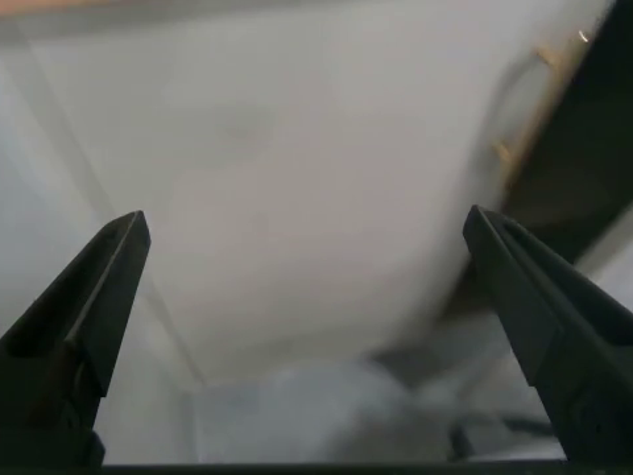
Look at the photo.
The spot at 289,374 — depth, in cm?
Roughly 81.9 cm.
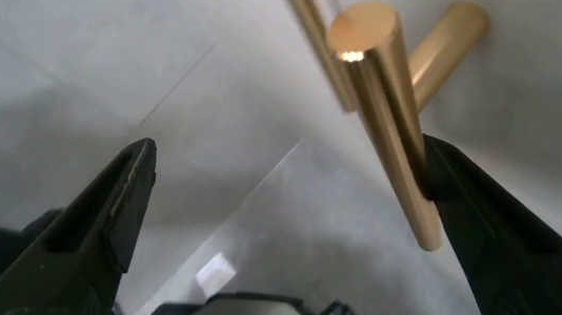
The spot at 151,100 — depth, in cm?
Roughly 61.6 cm.
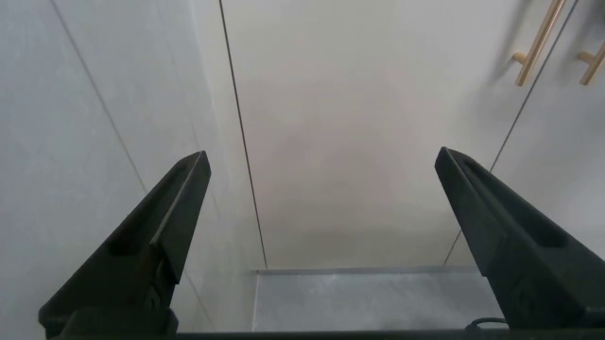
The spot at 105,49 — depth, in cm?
Roughly 22.8 cm.
